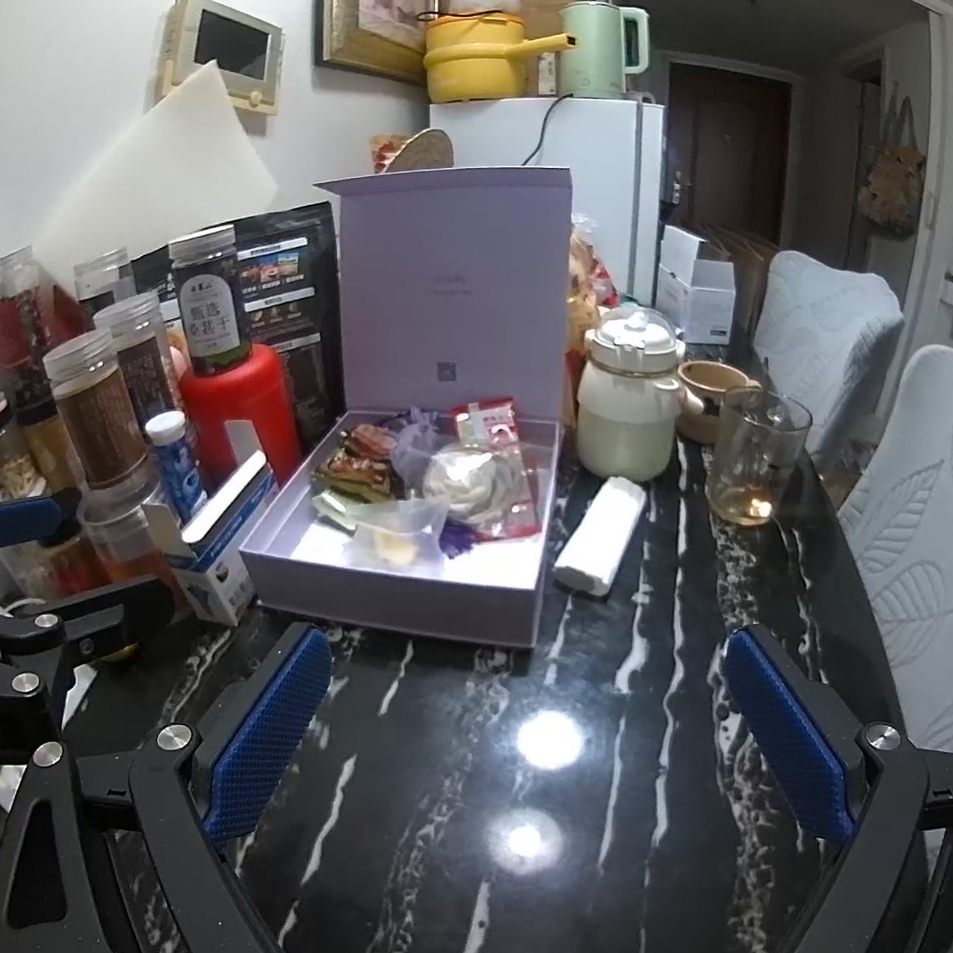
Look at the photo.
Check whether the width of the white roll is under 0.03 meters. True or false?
False
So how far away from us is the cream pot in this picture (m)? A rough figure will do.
0.45 meters
